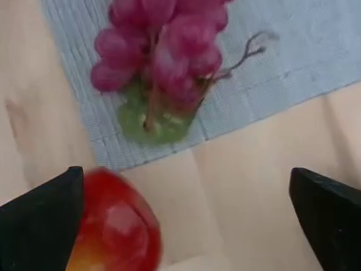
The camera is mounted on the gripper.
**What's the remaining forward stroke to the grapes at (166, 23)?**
5.1 cm.

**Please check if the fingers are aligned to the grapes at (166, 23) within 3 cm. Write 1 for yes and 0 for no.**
0

